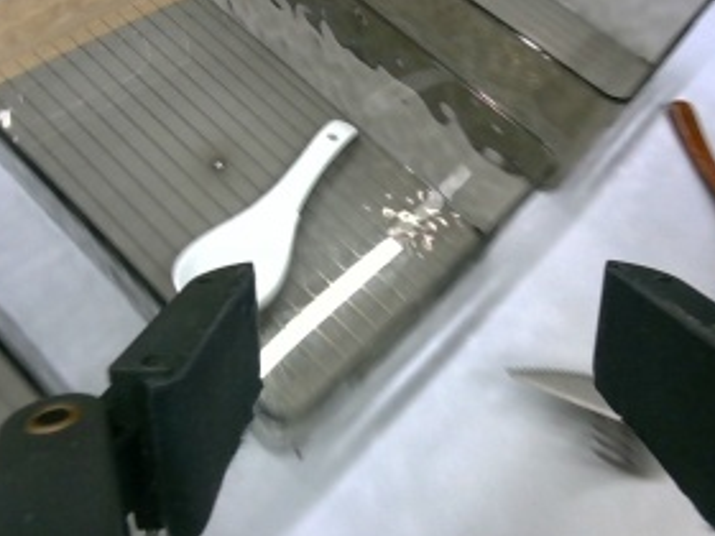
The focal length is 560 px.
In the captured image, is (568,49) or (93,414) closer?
(93,414)

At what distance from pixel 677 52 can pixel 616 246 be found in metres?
0.183

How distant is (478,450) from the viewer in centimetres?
24.2

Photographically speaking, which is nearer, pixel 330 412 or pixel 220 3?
pixel 330 412

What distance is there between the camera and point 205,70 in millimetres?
312

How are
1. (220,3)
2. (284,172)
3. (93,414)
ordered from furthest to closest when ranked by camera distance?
1. (220,3)
2. (284,172)
3. (93,414)

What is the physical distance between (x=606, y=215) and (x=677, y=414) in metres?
0.255

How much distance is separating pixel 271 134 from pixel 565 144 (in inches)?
6.03

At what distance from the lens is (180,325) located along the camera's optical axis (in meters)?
0.078

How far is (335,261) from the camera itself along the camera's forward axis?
0.886ft

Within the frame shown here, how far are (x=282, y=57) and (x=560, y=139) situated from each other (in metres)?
0.164

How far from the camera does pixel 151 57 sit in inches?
12.25

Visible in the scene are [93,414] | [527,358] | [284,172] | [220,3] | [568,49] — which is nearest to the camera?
[93,414]

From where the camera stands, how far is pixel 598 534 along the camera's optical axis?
0.233 m

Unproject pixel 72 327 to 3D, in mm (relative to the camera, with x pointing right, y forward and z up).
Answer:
(-120, 241, -25)

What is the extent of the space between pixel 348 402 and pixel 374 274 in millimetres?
63

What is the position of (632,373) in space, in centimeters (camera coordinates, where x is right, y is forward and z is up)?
(4.4, 8.7, -1.7)

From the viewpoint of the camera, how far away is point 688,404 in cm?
7.5

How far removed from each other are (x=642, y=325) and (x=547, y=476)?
0.182 m

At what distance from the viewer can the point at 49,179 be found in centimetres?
26.9

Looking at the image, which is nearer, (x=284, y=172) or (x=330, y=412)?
(x=330, y=412)

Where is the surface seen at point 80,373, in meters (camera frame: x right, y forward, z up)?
(-0.113, 0.233, -0.044)

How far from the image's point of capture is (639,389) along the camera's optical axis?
0.280 feet
